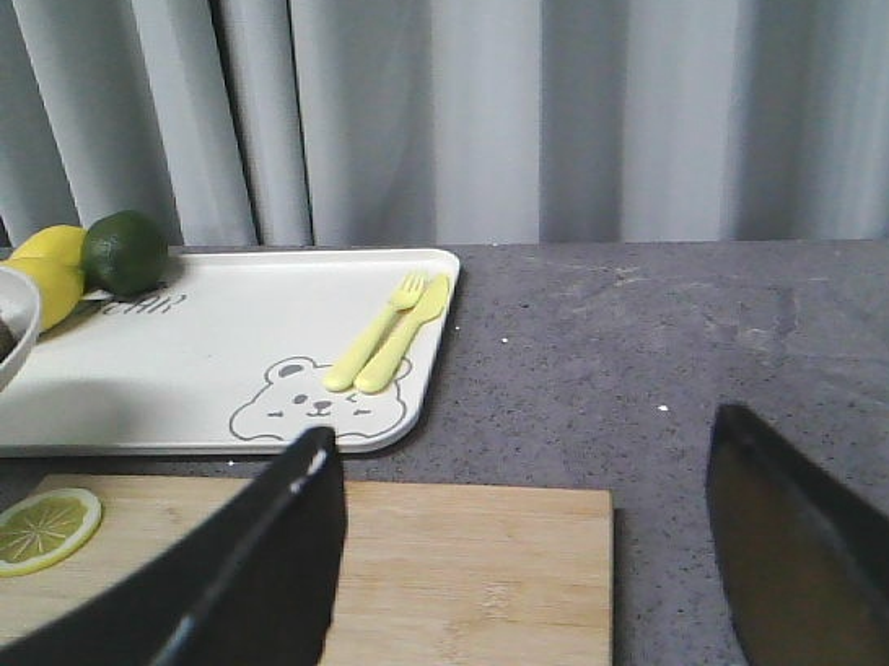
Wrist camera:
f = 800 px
In the pointing direction, the distance still to close between the jaws and the wooden board at pixel x=461, y=575 is 0.21 m.
The left-right offset of the wooden board at pixel x=461, y=575 with respect to the end effector is 0.03 m to the left.
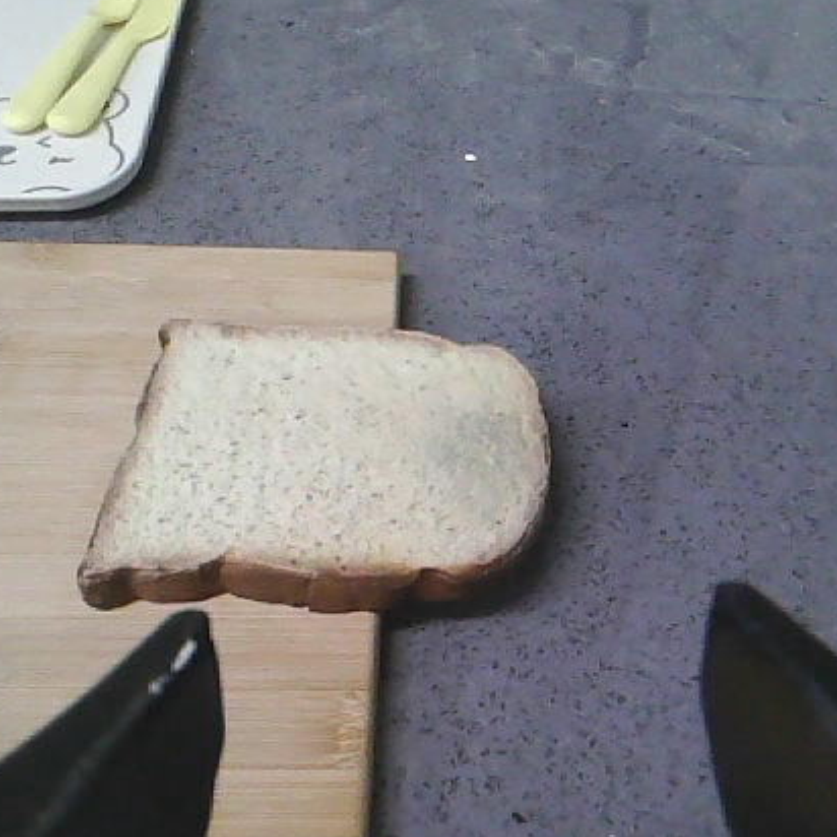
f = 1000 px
In the pointing direction, the distance still to close between the jaws and the thick bread slice is 0.19 m.
The left-right offset of the thick bread slice with respect to the end effector is 0.05 m to the left.
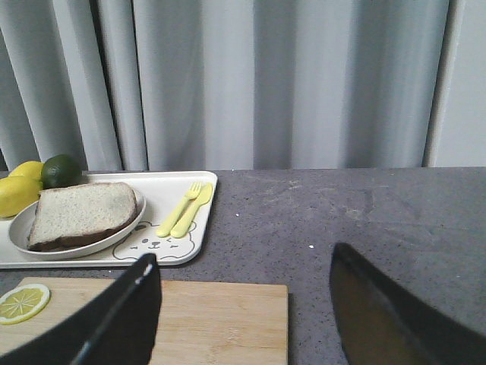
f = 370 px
In the pointing direction, the distance still to close between the jaws and the wooden board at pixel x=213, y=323 is 0.21 m.
The left-right offset of the wooden board with respect to the end effector is 0.03 m to the left.
